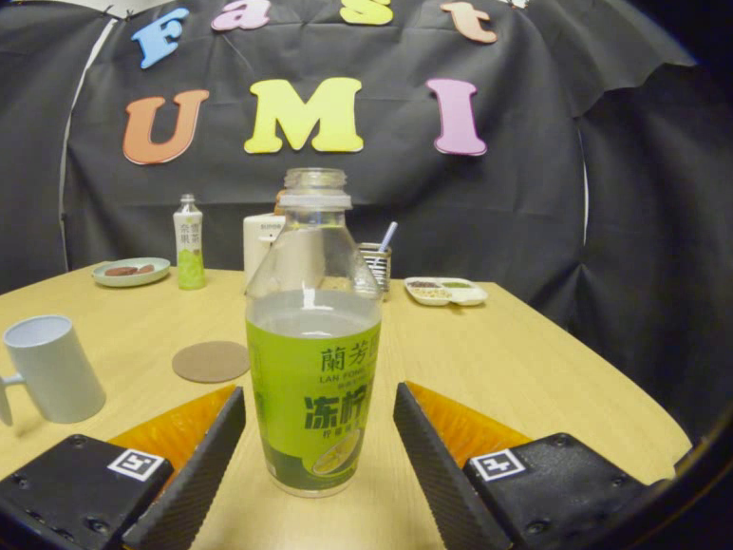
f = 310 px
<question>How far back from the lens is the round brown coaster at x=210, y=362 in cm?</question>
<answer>29.1 centimetres</answer>
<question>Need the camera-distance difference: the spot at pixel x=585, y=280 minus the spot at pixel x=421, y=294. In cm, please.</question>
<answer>17.8 centimetres</answer>
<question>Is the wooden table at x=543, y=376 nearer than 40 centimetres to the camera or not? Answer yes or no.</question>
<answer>yes</answer>
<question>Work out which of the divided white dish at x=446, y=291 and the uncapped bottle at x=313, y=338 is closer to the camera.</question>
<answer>the uncapped bottle</answer>
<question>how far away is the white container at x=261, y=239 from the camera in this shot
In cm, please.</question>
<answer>48.3 centimetres</answer>
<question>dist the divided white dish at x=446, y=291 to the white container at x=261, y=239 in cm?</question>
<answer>35.1 centimetres</answer>
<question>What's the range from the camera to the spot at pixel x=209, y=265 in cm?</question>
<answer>76.9 centimetres</answer>
